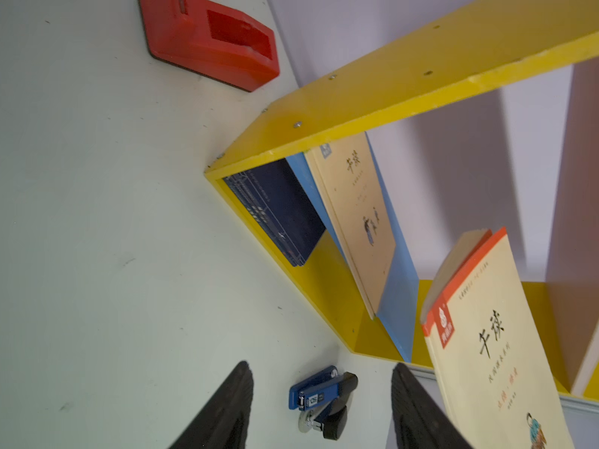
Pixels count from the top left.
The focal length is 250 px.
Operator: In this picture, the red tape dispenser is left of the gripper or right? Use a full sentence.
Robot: To grasp the red tape dispenser, the jaws have to slide left.
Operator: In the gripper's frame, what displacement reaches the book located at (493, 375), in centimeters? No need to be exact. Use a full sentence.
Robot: The TCP reaches the book located at (493, 375) after a tool-frame translation of 14 centimeters right, 11 centimeters down and 7 centimeters forward.
